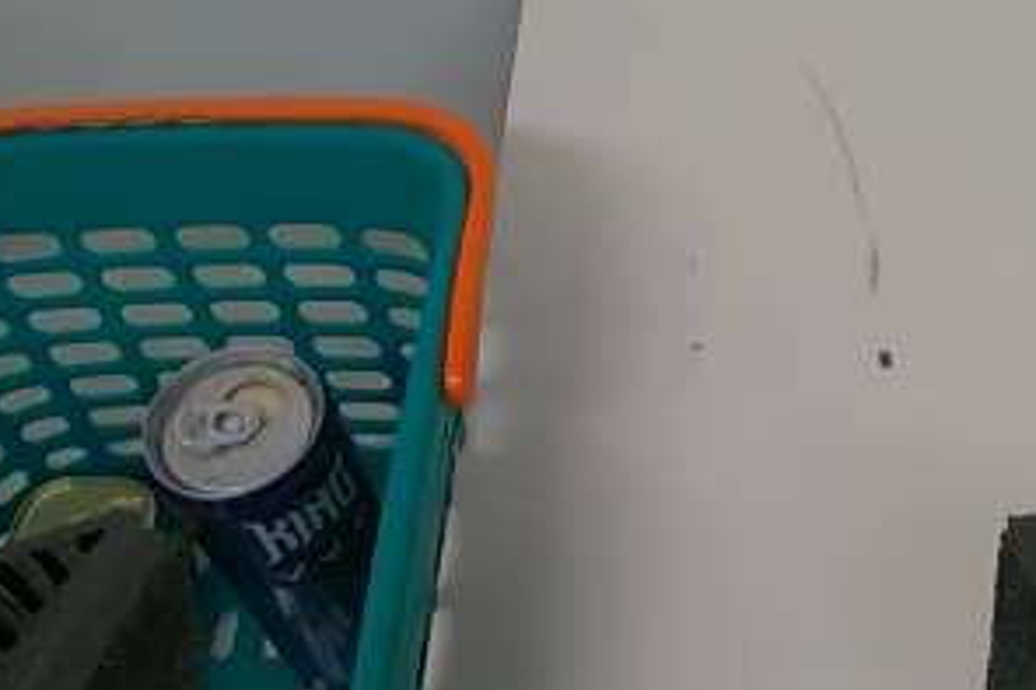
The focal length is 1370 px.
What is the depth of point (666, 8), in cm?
51.0
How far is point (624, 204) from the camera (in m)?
0.459
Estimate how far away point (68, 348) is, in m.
0.516
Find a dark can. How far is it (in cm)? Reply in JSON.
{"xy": [246, 446], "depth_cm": 40.0}
